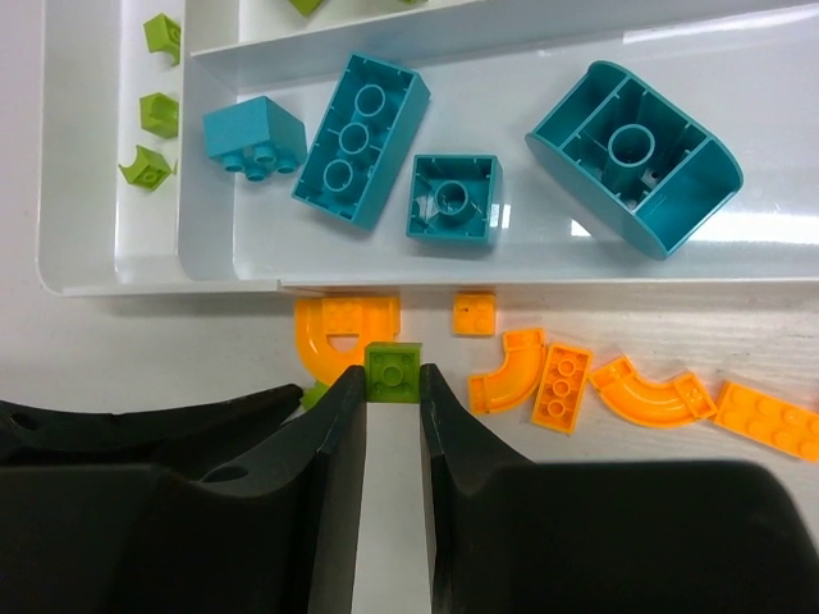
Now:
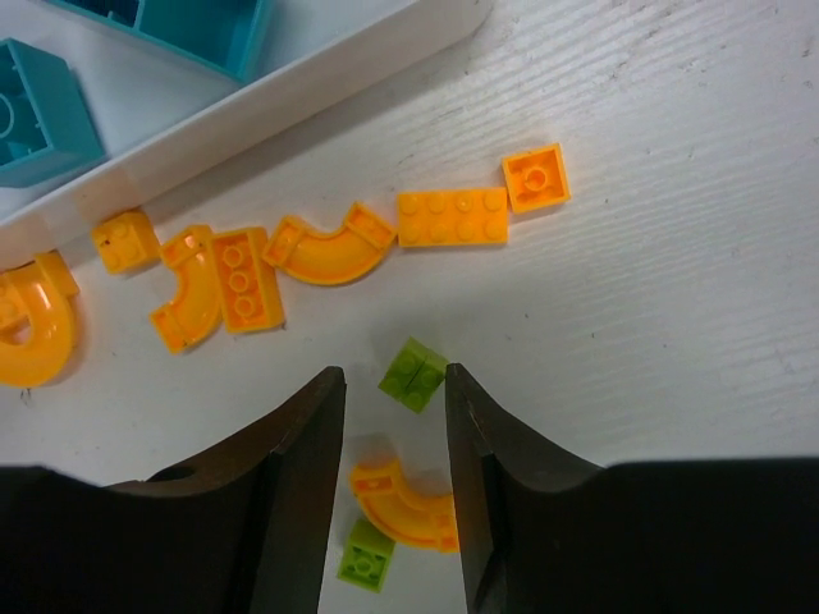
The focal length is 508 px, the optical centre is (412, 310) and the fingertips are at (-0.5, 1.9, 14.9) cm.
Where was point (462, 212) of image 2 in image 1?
[786, 424]
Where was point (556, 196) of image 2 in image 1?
out of view
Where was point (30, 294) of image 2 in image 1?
[368, 318]
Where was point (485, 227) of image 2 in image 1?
[801, 444]
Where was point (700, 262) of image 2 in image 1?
out of view
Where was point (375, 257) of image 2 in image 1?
[685, 420]
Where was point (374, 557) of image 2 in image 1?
out of view
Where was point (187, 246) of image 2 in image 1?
[529, 341]
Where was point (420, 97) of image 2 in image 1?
[776, 314]
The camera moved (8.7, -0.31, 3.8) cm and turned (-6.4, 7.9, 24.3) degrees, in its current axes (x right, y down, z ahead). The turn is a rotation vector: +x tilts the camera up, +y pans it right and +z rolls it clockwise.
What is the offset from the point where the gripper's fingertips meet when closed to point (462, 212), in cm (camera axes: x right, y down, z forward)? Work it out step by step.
Match in image 1: (786, 424)
Lens distortion: small
Without the rotation = (786, 424) rotated by (6.4, -7.9, -24.3) degrees = (689, 225)
Disparity in x = 689 - 462 = 227 px
Pixels from centre = 689 - 412 = 277 px
Depth = (focal length * move right - pixels from centre * move ahead) / disparity = (508 * 8.7 - 277 * 3.8) / 227 = (4419.6 - 1052.6) / 227 = 3367 / 227 = 14.8 cm
Right of the camera = (x - centre x) * depth / focal length = (462 - 412) * 14.8 / 508 = 1.5 cm
Down from the camera = (y - centre y) * depth / focal length = (212 - 310) * 14.8 / 508 = -2.9 cm
Offset = (right, down, depth) - fingertips = (1.5, -2.9, 14.8) - (-0.5, 1.9, 14.9) = (2.0, -4.8, -0.1) cm
Would closing now pinch that exact spot? no
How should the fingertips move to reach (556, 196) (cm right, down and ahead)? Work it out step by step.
Match in image 1: out of view, so can't triangulate
Estimated depth: about 14.3 cm
Right of the camera = (x - centre x) * depth / focal length = (556 - 412) * 14.3 / 508 = 4.1 cm
Down from the camera = (y - centre y) * depth / focal length = (196 - 310) * 14.3 / 508 = -3.2 cm
Offset = (right, down, depth) - fingertips = (4.1, -3.2, 14.3) - (-0.5, 1.9, 14.9) = (4.6, -5.1, -0.6) cm
Would closing now pinch that exact spot? no
